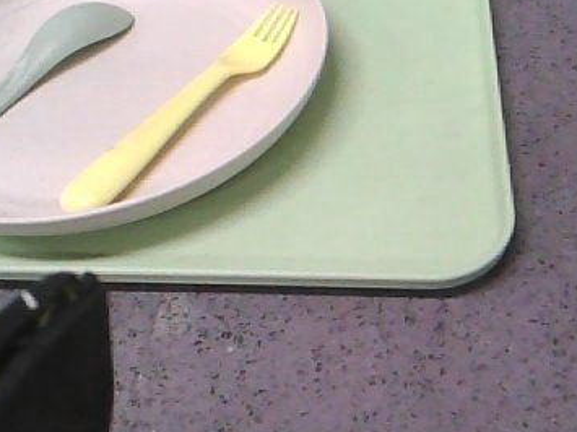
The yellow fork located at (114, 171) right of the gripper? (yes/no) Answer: No.
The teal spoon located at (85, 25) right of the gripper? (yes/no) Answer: No.
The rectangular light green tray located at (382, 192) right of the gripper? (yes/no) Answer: Yes.
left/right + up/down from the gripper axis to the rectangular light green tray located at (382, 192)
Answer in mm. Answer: 13 right, 86 down
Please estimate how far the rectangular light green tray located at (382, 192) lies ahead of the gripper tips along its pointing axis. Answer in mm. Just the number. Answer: 212
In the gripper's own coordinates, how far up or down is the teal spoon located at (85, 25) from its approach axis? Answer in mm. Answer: 38 down
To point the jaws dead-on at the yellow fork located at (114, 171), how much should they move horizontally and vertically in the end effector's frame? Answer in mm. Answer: 103 left, 78 down
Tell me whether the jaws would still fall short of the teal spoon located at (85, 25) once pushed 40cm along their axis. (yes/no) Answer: No.
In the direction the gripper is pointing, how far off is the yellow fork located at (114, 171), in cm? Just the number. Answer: 21.7
